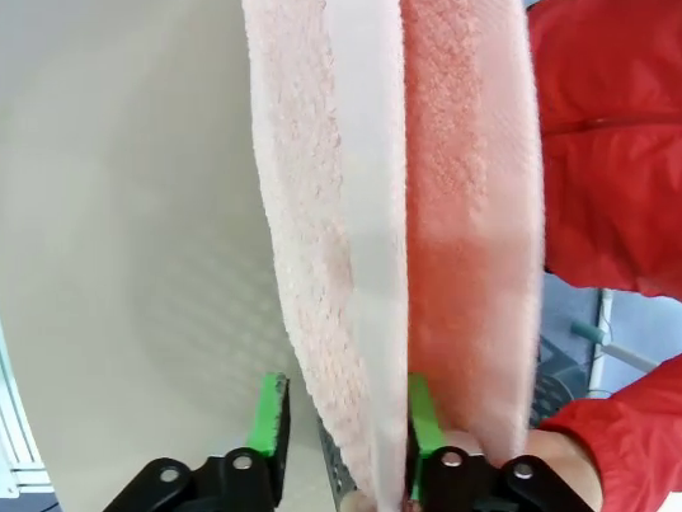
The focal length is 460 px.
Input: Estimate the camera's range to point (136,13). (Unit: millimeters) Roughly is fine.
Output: 391 millimeters
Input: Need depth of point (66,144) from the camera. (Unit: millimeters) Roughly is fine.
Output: 393 millimeters
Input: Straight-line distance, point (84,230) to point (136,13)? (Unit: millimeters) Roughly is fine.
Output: 229 millimeters
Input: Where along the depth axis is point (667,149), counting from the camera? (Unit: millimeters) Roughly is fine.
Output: 337 millimeters
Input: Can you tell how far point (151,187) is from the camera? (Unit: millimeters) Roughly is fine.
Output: 425 millimeters
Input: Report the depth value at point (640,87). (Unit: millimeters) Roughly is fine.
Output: 352 millimeters
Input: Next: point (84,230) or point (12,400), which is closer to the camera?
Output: point (84,230)
